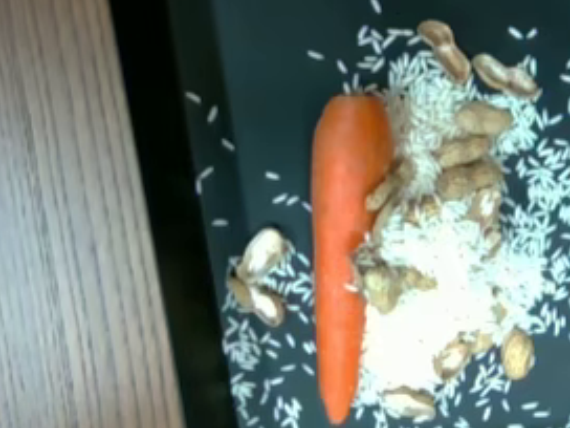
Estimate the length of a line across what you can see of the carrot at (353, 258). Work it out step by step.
Physical size ≈ 12.4 cm
Edges: (353, 95), (353, 397)
Size in the image = 397 - 95 = 302 px
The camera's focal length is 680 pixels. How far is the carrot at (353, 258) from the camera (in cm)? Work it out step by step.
Depth = focal length * physical size / size in the image = 680 * 12.4 / 302 = 27.9 cm
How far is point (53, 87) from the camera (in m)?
0.286
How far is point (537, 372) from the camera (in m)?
0.291
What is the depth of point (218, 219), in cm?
28.8
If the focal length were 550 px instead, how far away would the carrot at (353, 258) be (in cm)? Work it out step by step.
Depth = focal length * physical size / size in the image = 550 * 12.4 / 302 = 22.6 cm
